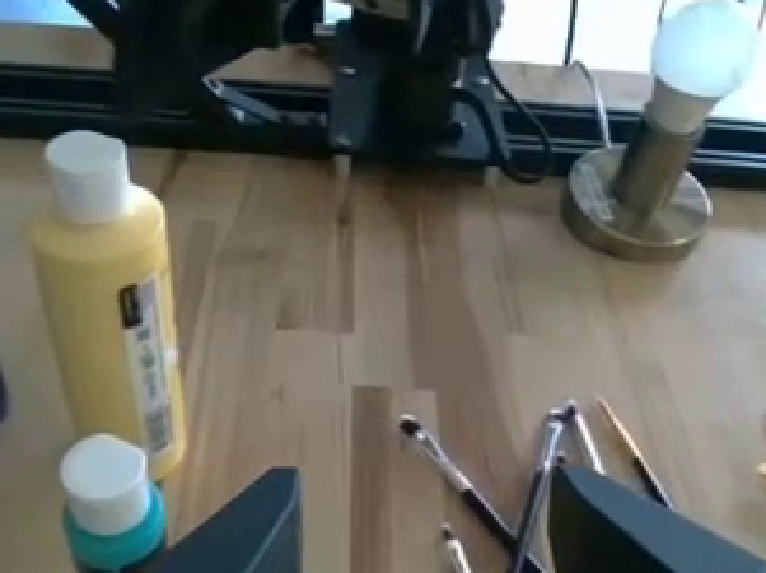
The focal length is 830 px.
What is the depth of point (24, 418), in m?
0.40
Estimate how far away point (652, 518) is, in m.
0.09
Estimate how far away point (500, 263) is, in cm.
52.3
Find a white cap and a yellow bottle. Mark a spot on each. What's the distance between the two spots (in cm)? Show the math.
White cap: at (105, 464), depth ≈ 26.8 cm
Yellow bottle: at (100, 248), depth ≈ 28.9 cm
Difference in the image plane ≈ 7.4 cm
Depth difference = 28.9 - 26.8 = 2.1 cm
Straight-line distance = √(difference in the image plane² + depth difference²) = √(7.4² + 2.1²) = 7.7 cm
